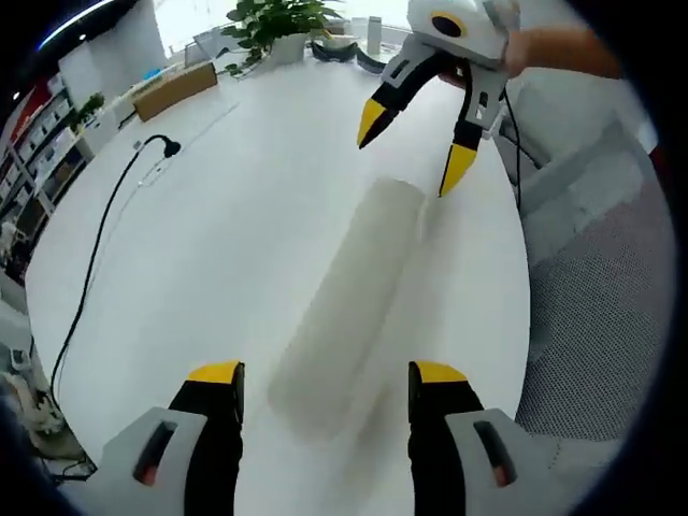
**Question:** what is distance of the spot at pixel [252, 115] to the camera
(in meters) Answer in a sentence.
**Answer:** The camera sees the spot at pixel [252, 115] at a depth of 0.363 meters.

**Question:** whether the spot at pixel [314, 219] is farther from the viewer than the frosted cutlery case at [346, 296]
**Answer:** Yes.

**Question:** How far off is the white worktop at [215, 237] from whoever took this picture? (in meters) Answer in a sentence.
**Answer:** Looking through the camera, the white worktop at [215, 237] is about 0.226 meters away.

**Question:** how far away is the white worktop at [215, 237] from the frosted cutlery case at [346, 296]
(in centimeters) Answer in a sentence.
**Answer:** The distance from the frosted cutlery case at [346, 296] to the white worktop at [215, 237] is 15.5 centimeters.

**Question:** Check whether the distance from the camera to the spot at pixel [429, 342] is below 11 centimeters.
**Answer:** No.

